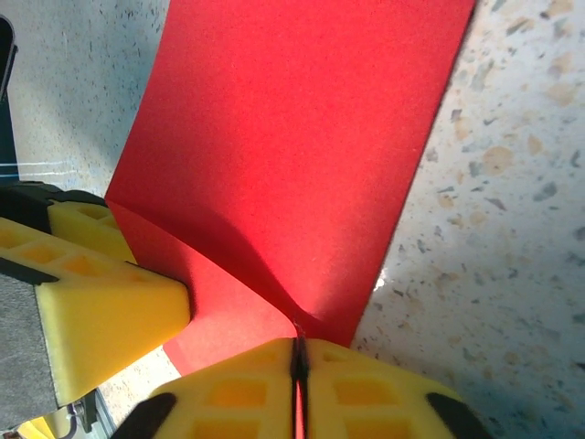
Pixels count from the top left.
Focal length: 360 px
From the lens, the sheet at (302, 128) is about 0.089 m away.
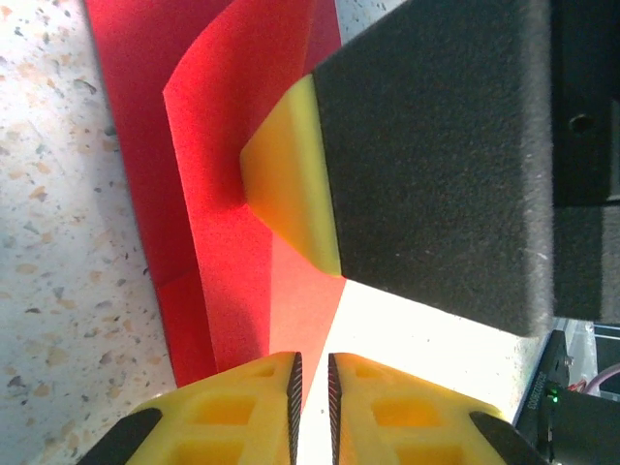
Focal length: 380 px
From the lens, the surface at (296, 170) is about 0.070 m away.
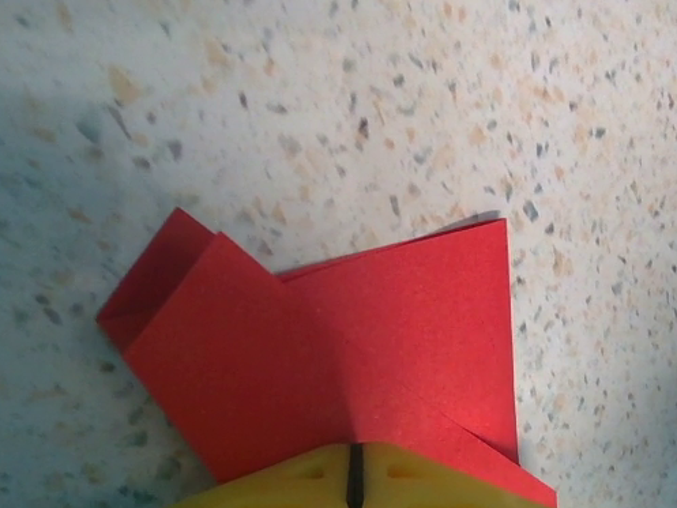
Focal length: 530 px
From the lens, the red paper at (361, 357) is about 0.087 m away.
